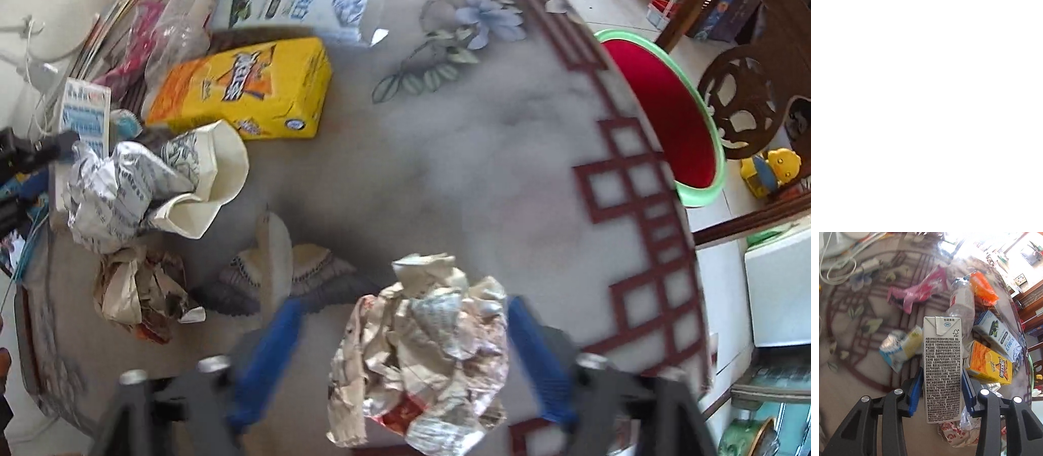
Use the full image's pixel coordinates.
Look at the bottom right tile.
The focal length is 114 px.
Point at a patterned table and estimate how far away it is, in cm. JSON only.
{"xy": [855, 362], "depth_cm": 14.1}
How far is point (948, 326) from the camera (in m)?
0.108
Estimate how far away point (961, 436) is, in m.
0.122
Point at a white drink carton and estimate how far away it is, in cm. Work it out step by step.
Location: (941, 348)
Endpoints: (923, 370), (962, 370)
Size in pixels = 962 - 923 = 39 px
Physical size: about 3.6 cm
Distance from the camera = focal length * physical size / size in pixels = 114 * 3.6 / 39 = 10.5 cm
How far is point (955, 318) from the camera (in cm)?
11.1
